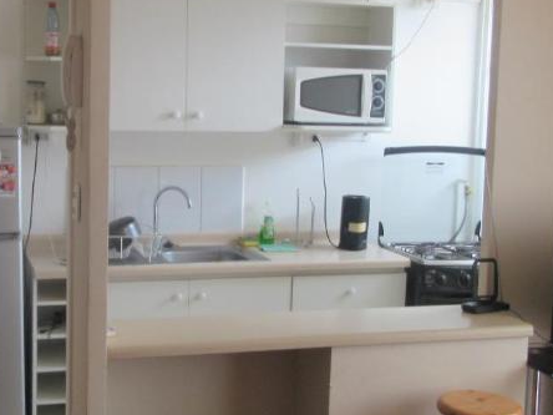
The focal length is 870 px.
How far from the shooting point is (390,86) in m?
4.67

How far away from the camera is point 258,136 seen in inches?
185

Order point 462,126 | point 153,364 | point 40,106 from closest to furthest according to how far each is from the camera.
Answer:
point 153,364, point 40,106, point 462,126

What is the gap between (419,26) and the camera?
4.94 m

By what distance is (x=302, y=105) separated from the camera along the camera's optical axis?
443cm

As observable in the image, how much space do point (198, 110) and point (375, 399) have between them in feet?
6.38

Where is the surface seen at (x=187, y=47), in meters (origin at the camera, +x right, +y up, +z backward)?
(-0.44, 0.79, -4.22)

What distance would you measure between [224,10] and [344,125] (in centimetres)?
86

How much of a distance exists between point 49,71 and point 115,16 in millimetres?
425

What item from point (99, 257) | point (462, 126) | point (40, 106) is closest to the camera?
point (99, 257)

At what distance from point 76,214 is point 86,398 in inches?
21.6

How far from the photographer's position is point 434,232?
202 inches

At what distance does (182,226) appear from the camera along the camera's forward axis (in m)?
4.60

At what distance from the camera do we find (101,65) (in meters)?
2.39

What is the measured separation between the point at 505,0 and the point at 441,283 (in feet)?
5.31

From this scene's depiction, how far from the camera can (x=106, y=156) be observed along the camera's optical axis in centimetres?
245

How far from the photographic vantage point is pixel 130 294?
12.7ft

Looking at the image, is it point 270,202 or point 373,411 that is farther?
point 270,202

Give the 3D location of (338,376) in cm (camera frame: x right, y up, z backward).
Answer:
(19, -54, -279)

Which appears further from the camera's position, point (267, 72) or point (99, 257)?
point (267, 72)

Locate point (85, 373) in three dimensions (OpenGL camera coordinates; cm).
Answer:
(-57, -49, -256)

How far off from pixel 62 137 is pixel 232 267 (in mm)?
1082

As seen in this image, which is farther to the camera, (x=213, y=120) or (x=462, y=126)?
(x=462, y=126)
